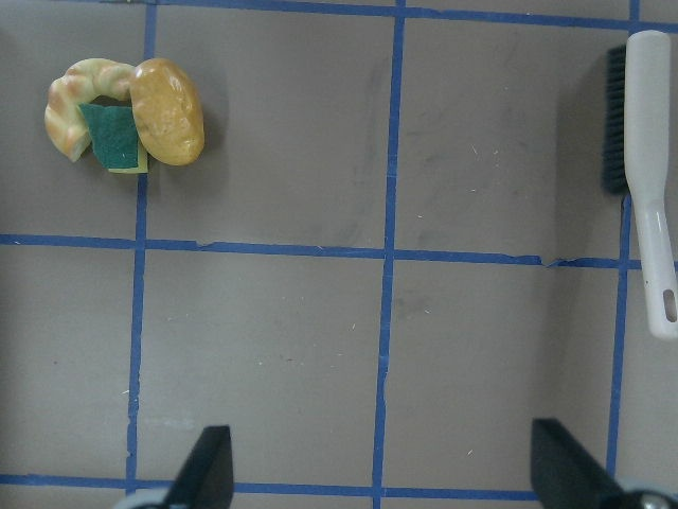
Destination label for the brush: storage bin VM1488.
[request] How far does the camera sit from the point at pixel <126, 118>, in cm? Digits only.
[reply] 45.1
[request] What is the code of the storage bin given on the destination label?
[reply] VM1488
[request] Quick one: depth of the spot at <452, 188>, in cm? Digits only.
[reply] 48.5
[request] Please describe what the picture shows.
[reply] A white-handled brush with dark bristles lies at the right, and a small cluster of items, including a potato-like object, a curved pastry-like piece and a green and yellow sponge, sits at the upper left of a flat surface marked with blue lines, with dark gripper fingers at the bottom edge.
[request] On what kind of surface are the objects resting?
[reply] A grey-brown surface with a blue grid
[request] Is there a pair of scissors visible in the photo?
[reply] No, there are no scissors visible.
